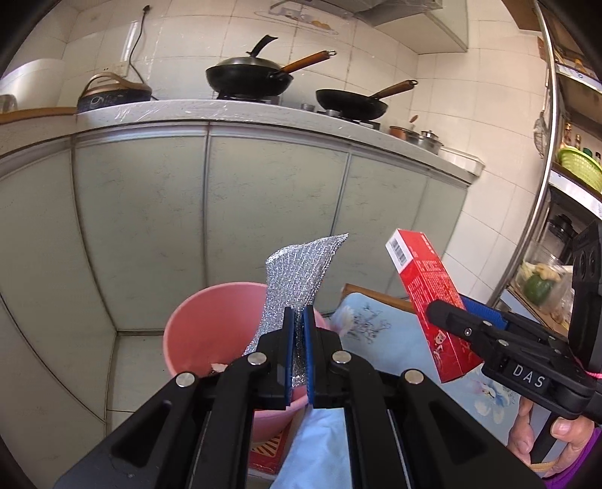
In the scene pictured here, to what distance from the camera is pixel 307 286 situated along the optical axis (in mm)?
154

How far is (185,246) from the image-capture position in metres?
0.591

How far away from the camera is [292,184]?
2.021 feet

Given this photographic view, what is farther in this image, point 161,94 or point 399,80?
point 399,80

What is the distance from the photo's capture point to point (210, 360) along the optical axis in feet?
1.248

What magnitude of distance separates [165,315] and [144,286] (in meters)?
0.138

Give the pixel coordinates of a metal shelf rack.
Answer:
(573, 192)

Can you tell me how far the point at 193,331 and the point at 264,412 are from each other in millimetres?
180

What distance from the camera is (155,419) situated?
4.5cm

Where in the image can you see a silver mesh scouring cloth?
(301, 274)

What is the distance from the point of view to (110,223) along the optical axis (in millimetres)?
463

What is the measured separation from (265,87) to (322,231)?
530mm

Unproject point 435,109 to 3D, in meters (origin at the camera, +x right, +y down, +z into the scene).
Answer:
(0.811, -0.868, 0.996)

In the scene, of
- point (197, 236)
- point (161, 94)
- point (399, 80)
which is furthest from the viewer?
point (399, 80)

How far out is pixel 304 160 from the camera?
58.9 cm

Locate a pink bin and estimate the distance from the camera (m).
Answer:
(210, 323), 0.354 m

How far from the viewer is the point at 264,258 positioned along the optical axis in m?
0.708

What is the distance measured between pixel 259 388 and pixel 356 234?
0.767 m

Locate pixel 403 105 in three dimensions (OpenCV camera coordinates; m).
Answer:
(0.666, -0.960, 1.143)

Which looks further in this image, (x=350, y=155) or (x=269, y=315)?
(x=350, y=155)
